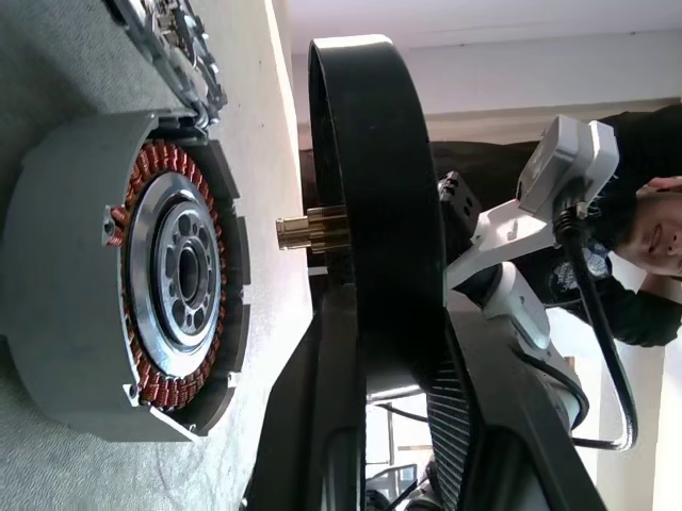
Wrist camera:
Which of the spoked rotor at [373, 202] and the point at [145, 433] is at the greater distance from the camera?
the point at [145, 433]
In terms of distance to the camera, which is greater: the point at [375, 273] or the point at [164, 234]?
the point at [164, 234]
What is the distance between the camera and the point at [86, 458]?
about 15.2 cm
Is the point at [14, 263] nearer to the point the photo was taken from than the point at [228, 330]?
yep
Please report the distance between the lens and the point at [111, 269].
about 11.0 cm
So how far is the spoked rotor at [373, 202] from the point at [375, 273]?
about 1.2 cm
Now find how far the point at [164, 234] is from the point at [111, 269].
about 3.8 cm
